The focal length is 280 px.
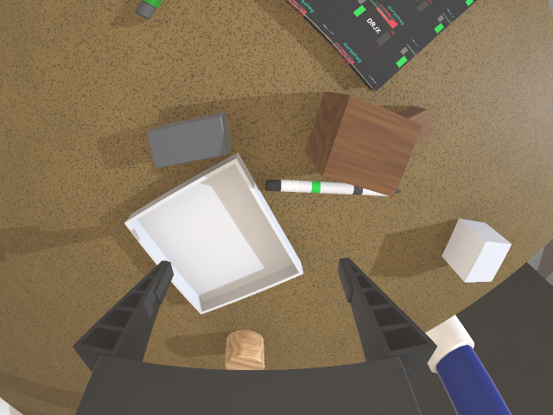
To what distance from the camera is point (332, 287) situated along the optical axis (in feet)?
0.939

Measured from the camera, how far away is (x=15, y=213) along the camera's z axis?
22.4cm

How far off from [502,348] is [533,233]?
0.949 feet

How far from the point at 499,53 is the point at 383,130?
0.644 ft

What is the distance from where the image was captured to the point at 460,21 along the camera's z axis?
0.175 meters

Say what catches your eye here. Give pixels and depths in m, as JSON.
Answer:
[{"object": "cylinder", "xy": [244, 351], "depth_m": 0.276}, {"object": "tray", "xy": [217, 237], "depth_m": 0.247}, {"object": "pen", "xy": [318, 188], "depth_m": 0.226}, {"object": "block", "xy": [190, 140], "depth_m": 0.183}, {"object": "cube", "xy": [475, 251], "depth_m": 0.229}]

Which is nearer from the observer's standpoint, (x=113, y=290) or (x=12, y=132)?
(x=12, y=132)

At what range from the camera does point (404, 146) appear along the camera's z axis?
0.524 ft

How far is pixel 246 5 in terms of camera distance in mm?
170

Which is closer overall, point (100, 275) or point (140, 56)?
point (140, 56)

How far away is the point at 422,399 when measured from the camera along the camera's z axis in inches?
16.55

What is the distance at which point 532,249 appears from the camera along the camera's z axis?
0.986 feet

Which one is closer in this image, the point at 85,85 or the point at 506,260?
the point at 85,85

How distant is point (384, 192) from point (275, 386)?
13.8cm

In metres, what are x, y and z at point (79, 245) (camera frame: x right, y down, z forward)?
(-0.211, 0.040, 0.246)

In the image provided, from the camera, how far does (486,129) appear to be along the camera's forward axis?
0.220 m

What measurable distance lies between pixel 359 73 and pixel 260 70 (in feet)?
0.253

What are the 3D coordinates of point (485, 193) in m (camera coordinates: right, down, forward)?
(0.233, -0.016, 0.251)
